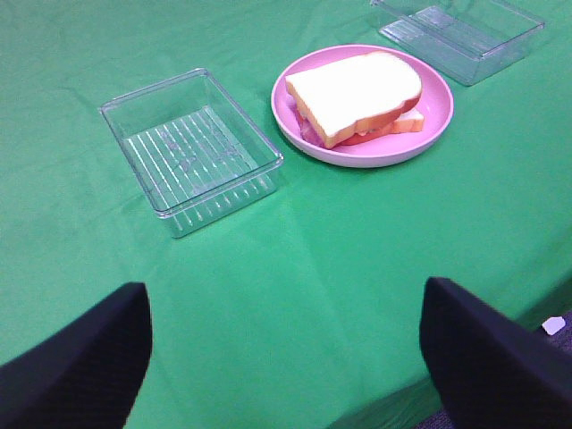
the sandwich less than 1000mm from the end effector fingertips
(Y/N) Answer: Y
